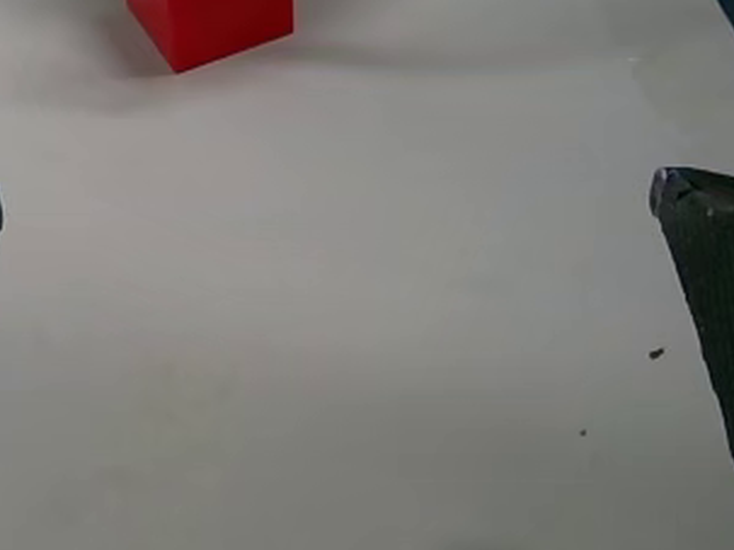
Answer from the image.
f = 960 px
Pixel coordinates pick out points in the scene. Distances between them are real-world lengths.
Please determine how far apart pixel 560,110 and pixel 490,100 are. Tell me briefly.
Approximately 1.5 cm.
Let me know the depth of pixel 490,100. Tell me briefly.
Roughly 21.3 cm.
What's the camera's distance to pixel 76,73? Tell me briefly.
It's 21.3 cm away.
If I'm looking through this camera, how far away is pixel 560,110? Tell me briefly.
Approximately 21.2 cm.
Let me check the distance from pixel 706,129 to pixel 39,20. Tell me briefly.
Somewhere around 15.6 cm.
